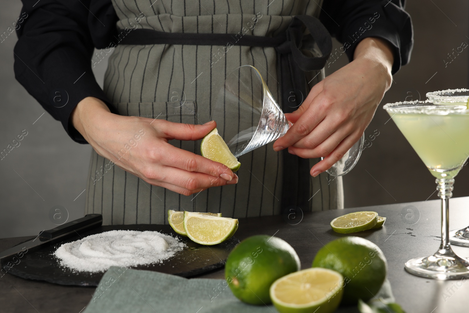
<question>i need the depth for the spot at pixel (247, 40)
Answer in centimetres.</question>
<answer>88.3</answer>
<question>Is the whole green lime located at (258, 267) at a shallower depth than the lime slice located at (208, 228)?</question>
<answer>yes</answer>
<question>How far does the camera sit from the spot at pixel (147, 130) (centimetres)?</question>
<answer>74.3</answer>
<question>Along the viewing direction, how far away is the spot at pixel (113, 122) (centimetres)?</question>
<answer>77.1</answer>
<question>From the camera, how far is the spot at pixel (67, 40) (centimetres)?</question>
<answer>89.3</answer>
